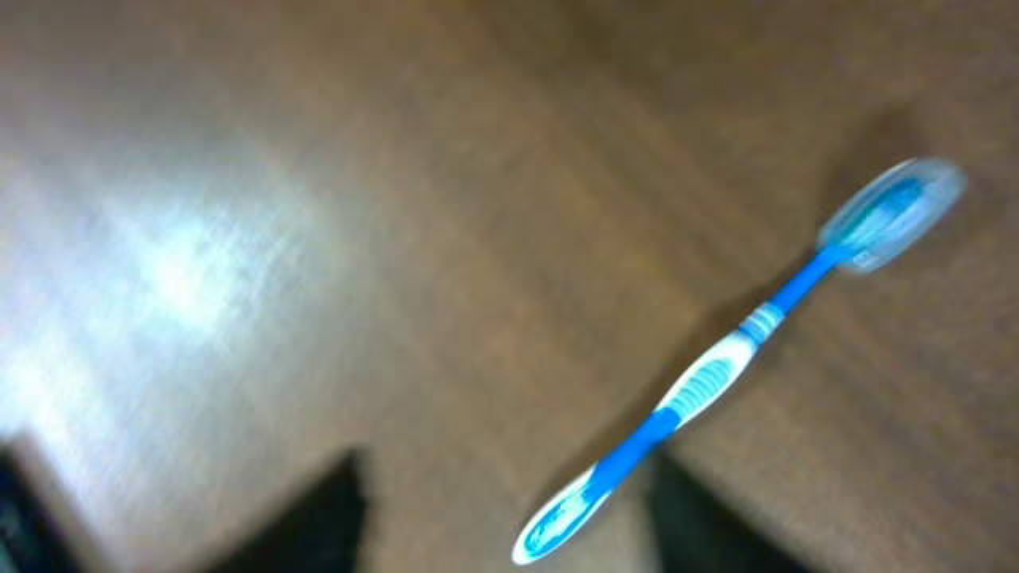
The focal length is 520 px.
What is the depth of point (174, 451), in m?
0.24
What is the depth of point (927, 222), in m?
0.17
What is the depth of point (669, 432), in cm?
17.9
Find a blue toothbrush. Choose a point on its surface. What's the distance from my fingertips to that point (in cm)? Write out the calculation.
Where the fingertips would meet: at (505, 471), depth ≈ 9.5 cm
Blue toothbrush: at (889, 214), depth ≈ 15.2 cm
Forward = object depth − fingertip depth = 15.2 − 9.5 = 5.7 cm
Right of the fingertips ≈ 11.3 cm
Down from the fingertips ≈ -5.6 cm
Distance = √(forward² + right² + down²) = √(5.7² + 11.3² + (-5.6)²) = 13.8 cm
